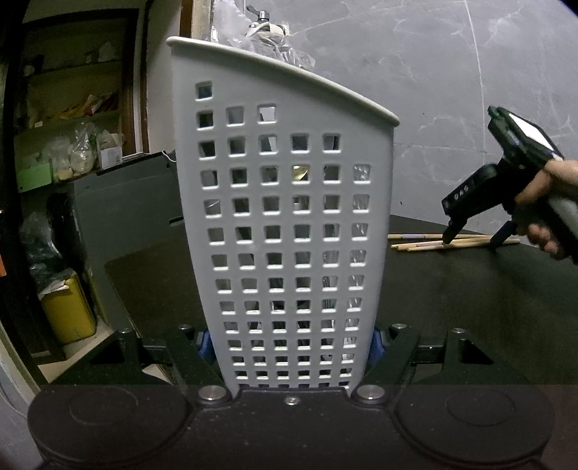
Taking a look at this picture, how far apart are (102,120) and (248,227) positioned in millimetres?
1898

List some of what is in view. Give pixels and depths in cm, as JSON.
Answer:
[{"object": "perforated holder", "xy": [289, 224], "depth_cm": 8.4}]

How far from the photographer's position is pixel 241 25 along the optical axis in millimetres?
499

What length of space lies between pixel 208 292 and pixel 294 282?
0.102ft

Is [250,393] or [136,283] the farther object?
[136,283]

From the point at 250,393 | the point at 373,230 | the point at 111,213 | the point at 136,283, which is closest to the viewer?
the point at 250,393

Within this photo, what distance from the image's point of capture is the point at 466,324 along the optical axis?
0.184m

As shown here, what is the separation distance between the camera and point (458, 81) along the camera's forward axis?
0.331 m

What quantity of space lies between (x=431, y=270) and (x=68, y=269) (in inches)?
61.49

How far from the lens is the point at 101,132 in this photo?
4.309 feet

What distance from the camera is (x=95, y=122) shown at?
1267 millimetres

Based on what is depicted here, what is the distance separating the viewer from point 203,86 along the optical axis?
2.62 inches

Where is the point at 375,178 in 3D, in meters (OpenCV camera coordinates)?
(0.026, -0.021, 0.079)

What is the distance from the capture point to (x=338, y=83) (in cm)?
49.4

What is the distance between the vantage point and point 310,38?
492 millimetres

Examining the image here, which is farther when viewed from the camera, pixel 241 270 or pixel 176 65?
pixel 241 270

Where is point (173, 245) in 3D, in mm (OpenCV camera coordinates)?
(-180, -4, 389)

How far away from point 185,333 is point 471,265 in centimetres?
32.8
